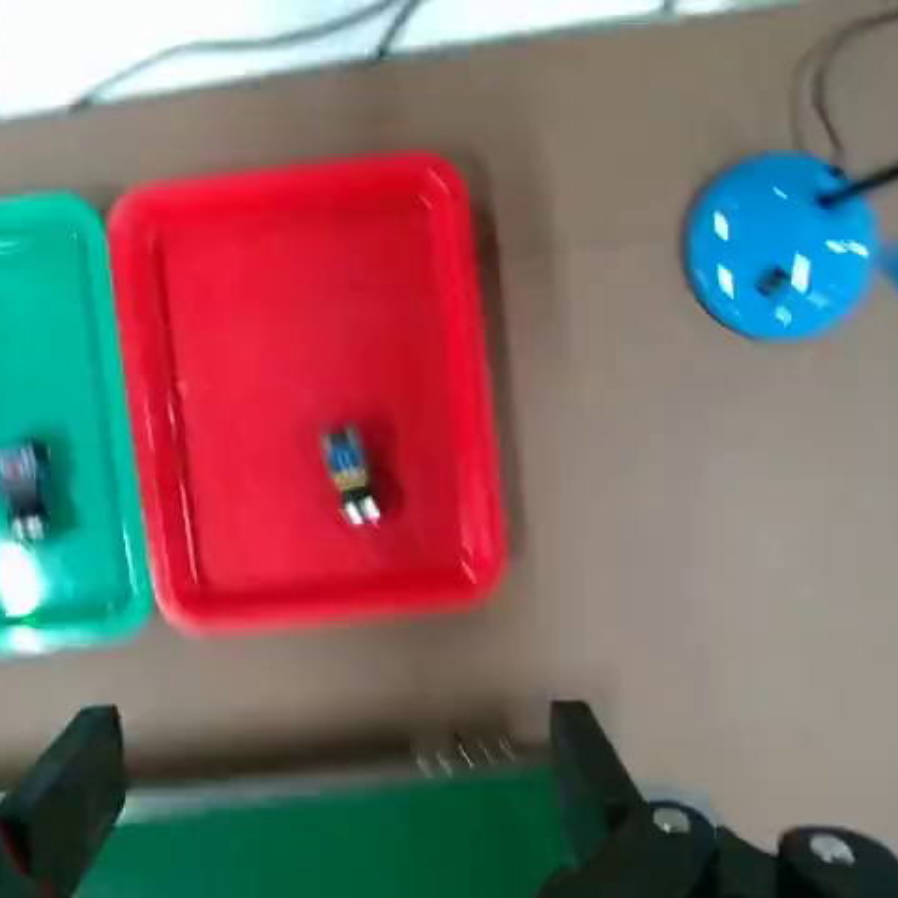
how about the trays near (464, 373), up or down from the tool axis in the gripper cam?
up
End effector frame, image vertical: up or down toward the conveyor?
down
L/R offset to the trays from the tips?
right 0.068 m
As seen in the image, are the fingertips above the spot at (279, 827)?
yes
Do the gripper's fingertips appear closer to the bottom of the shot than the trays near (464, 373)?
yes
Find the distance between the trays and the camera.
about 0.533 m
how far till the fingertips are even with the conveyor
about 0.323 m
